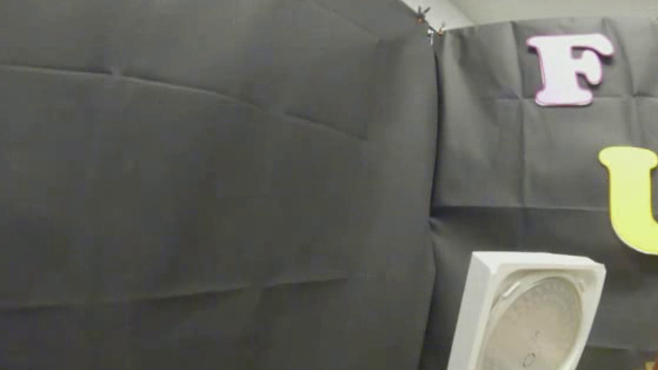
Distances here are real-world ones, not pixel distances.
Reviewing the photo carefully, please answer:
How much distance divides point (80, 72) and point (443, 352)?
1.20 meters

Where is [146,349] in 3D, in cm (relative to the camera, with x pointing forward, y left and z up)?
(51.9, 31.6, -28.8)

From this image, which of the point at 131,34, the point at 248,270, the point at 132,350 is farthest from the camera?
the point at 248,270

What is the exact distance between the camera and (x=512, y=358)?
15.92 inches

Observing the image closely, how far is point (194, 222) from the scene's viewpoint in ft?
2.07

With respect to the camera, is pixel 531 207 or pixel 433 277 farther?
pixel 433 277

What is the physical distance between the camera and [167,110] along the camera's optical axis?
61.2cm

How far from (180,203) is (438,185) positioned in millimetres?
858

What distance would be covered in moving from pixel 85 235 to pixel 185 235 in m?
0.18

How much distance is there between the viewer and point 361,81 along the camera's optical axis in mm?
1051

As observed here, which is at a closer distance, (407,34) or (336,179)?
(336,179)

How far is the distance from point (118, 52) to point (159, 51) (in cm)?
8.1

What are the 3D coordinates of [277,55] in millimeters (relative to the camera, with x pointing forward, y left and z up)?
(825, 123, 345)

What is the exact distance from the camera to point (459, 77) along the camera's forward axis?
4.308ft

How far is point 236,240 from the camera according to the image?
0.69 metres

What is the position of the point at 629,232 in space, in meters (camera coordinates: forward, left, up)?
(0.759, -0.788, -0.092)

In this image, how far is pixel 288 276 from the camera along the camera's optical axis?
30.27 inches

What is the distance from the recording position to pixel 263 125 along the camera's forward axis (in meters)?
0.77

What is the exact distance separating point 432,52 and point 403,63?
0.937 feet

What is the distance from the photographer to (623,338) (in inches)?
26.66

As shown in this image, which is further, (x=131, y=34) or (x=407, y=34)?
(x=407, y=34)

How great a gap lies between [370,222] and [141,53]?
0.71m

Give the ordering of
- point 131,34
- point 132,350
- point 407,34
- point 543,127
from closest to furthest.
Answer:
point 132,350, point 131,34, point 543,127, point 407,34
